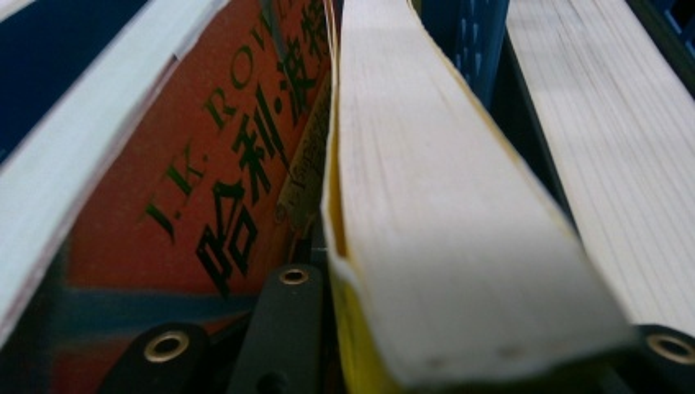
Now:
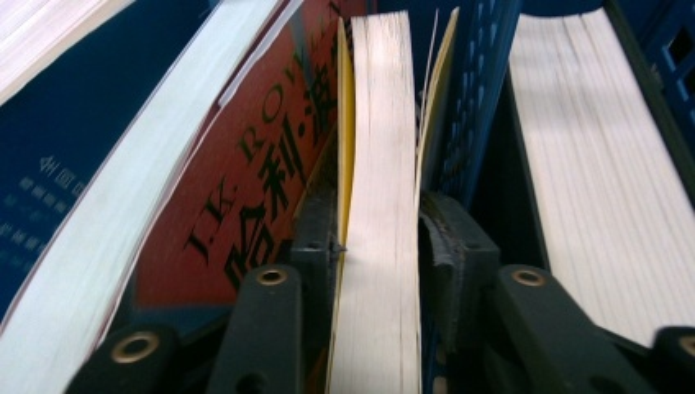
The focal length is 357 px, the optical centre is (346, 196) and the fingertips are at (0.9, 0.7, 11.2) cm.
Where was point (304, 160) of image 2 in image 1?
[284, 140]
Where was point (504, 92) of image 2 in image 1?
[504, 55]
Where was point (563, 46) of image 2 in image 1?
[562, 7]
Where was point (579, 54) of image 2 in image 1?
[581, 14]
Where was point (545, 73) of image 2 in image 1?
[546, 33]
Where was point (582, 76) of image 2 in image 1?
[587, 34]
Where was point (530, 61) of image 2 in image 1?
[529, 23]
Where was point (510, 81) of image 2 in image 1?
[510, 43]
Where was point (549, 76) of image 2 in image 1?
[552, 36]
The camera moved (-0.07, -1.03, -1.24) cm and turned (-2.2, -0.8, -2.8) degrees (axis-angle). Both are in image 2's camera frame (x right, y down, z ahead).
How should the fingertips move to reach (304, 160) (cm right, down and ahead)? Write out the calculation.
Same point in image 1: (284, 140)
Lens distortion: small
With the camera's turn undone = (284, 140) rotated by (2.2, 0.8, 2.8) degrees = (292, 123)
Shift in y = 123 - 160 = -37 px
Pixels from centre = 123 - 196 = -73 px
Depth = (focal length * move down - pixels from centre * move ahead) / shift = (357 * (-1.03) - (-73) * (-1.24)) / (-37) = (-367.71 - 90.52) / (-37) = -458.23 / (-37) = 12.4 cm
Right of the camera = (x - centre x) * depth / focal length = (304 - 346) * 12.4 / 357 = -1.5 cm
Down from the camera = (y - centre y) * depth / focal length = (160 - 196) * 12.4 / 357 = -1.3 cm
From the fingertips = (right, down, depth) - fingertips = (-1.5, -1.3, 12.4) - (0.9, 0.7, 11.2) = (-2.4, -2.0, 1.2) cm
If I closed now, would that point be between the fingertips? no
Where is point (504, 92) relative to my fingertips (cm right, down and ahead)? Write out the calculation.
Same point in image 1: (504, 55)
Lens distortion: small
With the camera's turn undone = (504, 55) rotated by (2.2, 0.8, 2.8) degrees = (520, 46)
Shift in y = 46 - 92 = -46 px
Pixels from centre = 46 - 196 = -150 px
Depth = (focal length * move down - pixels from centre * move ahead) / shift = (357 * (-1.03) - (-150) * (-1.24)) / (-46) = (-367.71 - 186) / (-46) = -553.71 / (-46) = 12.0 cm
Right of the camera = (x - centre x) * depth / focal length = (504 - 346) * 12.0 / 357 = 5.3 cm
Down from the camera = (y - centre y) * depth / focal length = (92 - 196) * 12.0 / 357 = -3.5 cm
From the fingertips = (right, down, depth) - fingertips = (5.3, -3.5, 12.0) - (0.9, 0.7, 11.2) = (4.4, -4.2, 0.8) cm
If I closed now, would that point be between the fingertips? no
